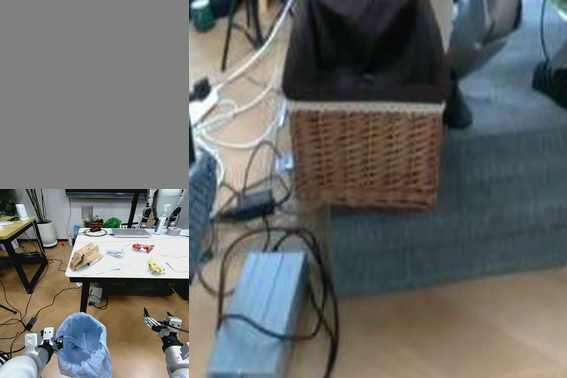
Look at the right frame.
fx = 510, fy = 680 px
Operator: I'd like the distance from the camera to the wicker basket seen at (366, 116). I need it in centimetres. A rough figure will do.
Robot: Around 99 centimetres.
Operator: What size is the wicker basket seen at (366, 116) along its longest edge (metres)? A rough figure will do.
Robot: It's 0.29 metres long.
